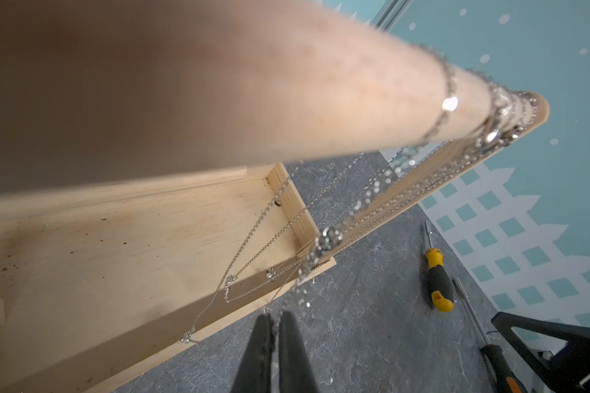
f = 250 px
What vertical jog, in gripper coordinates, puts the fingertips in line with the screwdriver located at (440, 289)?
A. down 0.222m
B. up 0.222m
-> A. down 0.222m
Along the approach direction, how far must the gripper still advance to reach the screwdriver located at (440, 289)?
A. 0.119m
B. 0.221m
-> B. 0.221m
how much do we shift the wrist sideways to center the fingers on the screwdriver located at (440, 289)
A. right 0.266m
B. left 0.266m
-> A. right 0.266m
